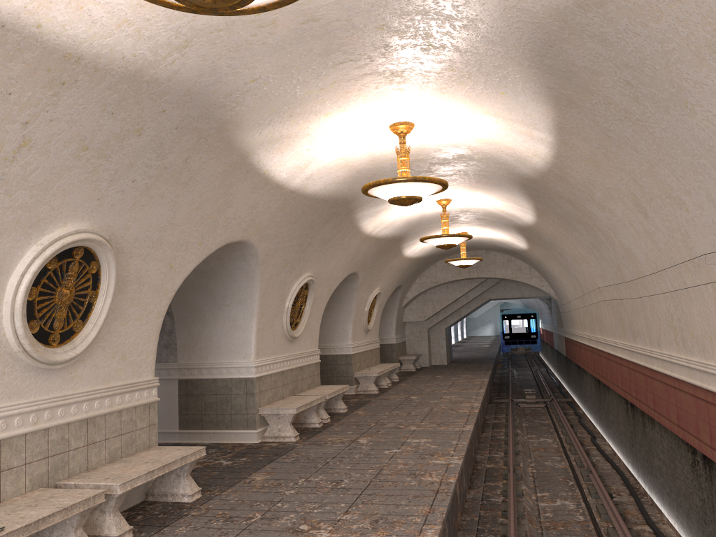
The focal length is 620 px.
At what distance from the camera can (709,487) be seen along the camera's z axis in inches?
251

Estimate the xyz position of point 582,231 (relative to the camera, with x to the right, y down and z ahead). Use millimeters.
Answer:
(3416, -558, 9423)

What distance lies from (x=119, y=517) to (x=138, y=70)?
363 centimetres

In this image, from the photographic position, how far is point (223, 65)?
16.1ft

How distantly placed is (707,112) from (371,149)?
15.6 ft

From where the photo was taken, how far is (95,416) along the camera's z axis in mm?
5748

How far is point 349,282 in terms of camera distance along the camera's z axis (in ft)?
47.9

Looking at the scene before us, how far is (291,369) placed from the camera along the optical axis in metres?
11.0

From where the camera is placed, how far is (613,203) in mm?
6822

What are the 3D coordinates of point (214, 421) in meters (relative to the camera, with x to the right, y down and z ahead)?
(-2.20, 2.35, 9.49)

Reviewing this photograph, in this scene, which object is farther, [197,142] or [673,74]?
[197,142]

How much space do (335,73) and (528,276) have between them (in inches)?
642

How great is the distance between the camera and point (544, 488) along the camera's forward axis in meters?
10.3

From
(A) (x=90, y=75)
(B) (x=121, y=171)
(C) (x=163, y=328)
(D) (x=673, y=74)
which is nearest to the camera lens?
(D) (x=673, y=74)

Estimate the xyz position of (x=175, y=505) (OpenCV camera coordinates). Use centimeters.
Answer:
(-182, 236, 619)

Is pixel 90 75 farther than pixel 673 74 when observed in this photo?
Yes

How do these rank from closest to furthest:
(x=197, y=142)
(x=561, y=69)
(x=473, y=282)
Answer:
(x=561, y=69) < (x=197, y=142) < (x=473, y=282)

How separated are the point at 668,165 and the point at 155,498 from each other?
18.7ft

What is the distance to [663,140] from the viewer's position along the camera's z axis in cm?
451

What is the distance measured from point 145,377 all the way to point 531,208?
23.0 feet

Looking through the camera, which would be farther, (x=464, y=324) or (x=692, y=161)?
(x=464, y=324)

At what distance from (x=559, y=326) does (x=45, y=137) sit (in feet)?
69.4

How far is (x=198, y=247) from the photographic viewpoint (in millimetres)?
7083
